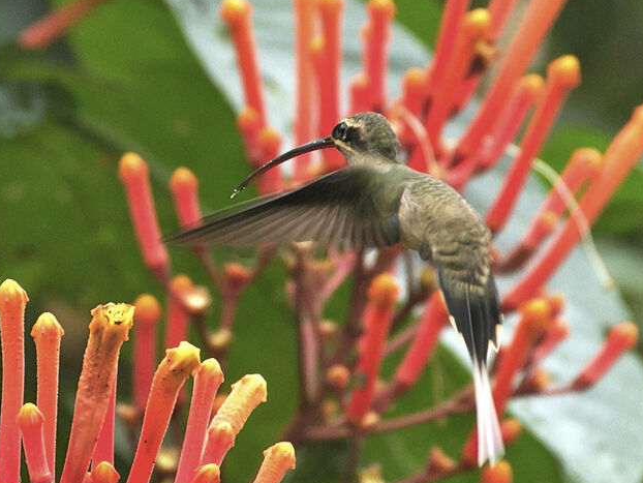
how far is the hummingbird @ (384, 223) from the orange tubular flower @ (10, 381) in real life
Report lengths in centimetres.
13.3
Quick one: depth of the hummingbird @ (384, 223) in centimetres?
52.3
